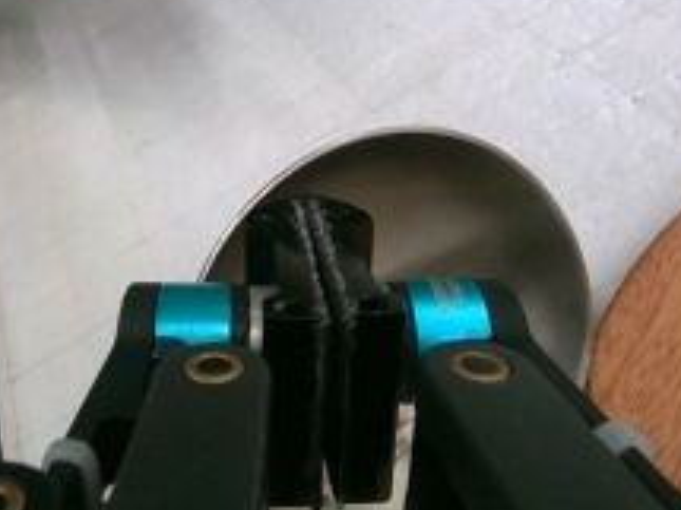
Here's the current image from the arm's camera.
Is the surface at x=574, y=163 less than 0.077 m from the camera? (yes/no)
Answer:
no
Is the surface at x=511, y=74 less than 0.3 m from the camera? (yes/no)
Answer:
yes
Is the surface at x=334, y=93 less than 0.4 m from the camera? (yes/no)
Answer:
yes
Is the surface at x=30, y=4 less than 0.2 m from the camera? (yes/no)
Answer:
no
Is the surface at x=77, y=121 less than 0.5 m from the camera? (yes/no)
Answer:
yes
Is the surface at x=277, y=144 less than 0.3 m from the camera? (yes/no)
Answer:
yes
